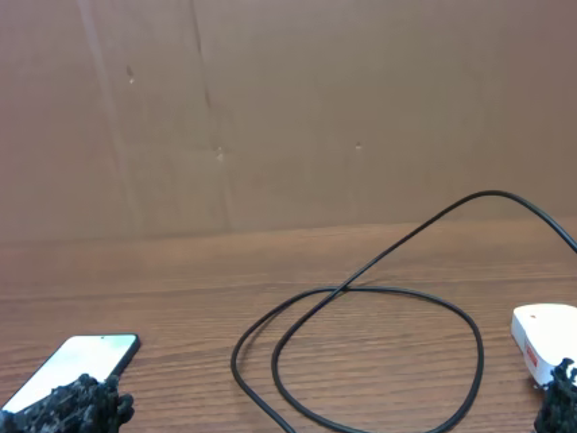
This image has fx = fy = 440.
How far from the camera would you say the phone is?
~16.1 inches.
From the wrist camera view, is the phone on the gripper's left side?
Yes.
